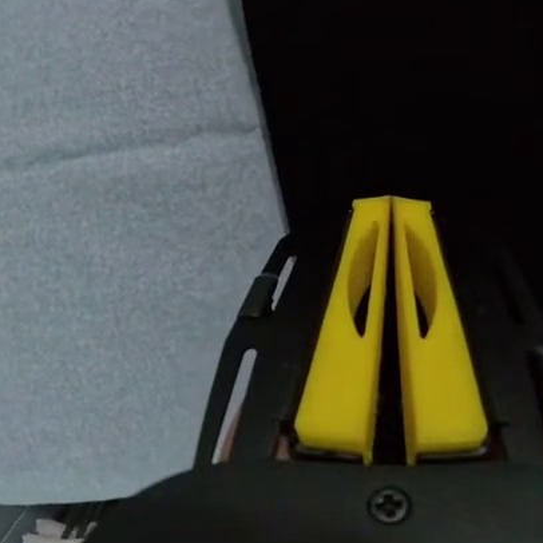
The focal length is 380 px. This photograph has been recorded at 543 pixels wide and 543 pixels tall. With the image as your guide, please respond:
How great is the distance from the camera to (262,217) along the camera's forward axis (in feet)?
0.617

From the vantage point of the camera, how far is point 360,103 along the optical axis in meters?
0.170

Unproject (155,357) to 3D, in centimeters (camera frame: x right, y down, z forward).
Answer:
(-6.0, 4.4, 19.3)

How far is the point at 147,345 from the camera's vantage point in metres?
0.192

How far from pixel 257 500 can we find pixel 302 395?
24 millimetres

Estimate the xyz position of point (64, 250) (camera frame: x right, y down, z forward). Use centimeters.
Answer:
(-10.9, -0.7, 18.8)

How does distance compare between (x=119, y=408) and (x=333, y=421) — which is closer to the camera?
(x=333, y=421)

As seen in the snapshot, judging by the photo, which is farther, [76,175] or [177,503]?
[76,175]

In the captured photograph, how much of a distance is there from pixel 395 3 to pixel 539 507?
0.220 m

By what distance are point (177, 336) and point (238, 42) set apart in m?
0.154

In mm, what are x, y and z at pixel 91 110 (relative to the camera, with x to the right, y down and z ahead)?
(-100, -78, 182)

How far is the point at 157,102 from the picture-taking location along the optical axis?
182 millimetres

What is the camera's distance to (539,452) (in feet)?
0.168

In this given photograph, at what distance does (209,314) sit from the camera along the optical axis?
19.2 cm

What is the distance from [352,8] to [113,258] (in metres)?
0.177

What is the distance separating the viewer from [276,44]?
0.170 meters

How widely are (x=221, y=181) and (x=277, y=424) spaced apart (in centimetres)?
14.0

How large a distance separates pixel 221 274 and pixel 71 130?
110mm

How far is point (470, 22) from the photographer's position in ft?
0.530

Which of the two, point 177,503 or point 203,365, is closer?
point 177,503

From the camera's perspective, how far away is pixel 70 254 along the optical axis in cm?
18.8
